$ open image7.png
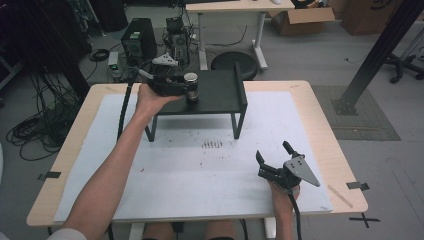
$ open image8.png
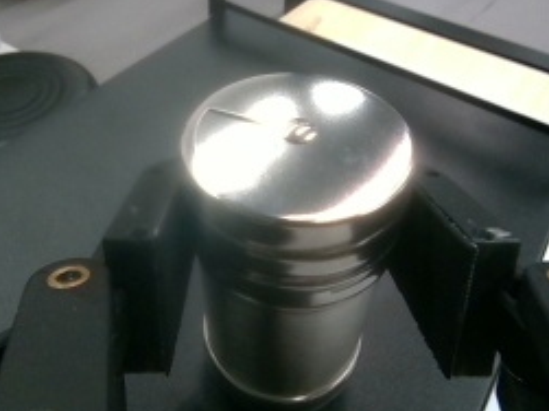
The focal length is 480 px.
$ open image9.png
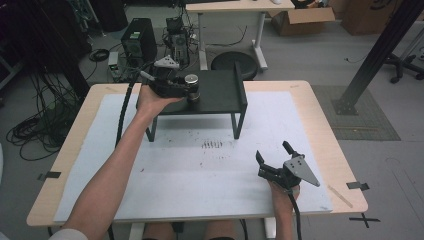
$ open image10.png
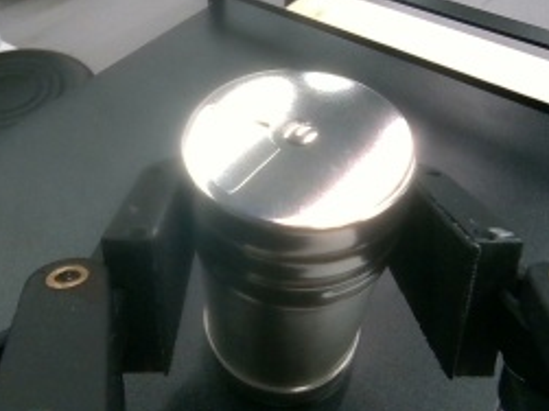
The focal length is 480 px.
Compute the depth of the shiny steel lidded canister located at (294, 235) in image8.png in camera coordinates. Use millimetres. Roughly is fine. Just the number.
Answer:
62
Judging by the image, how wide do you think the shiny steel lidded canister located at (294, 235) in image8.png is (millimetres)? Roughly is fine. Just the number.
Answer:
31
